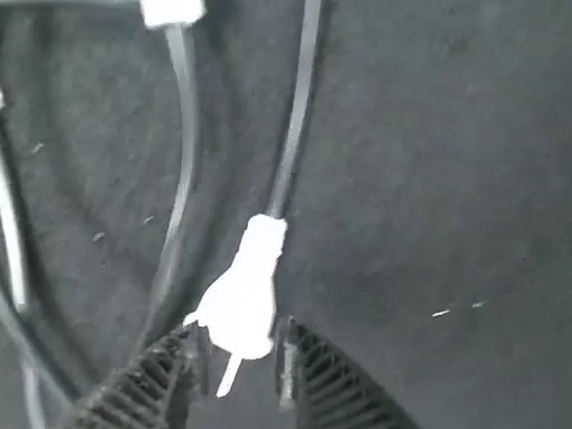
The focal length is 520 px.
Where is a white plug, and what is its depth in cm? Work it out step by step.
Position in the image: (237, 309)
Edges: (212, 283), (272, 322)
Size in pixels = √((272 − 212)² + (322 − 283)²) = 72 px
Real size ≈ 2.2 cm
Depth = focal length × real size / size in pixels = 520 × 2.2 / 72 = 15.9 cm
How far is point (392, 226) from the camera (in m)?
0.15
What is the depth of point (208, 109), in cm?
14.0
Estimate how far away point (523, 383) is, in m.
0.17
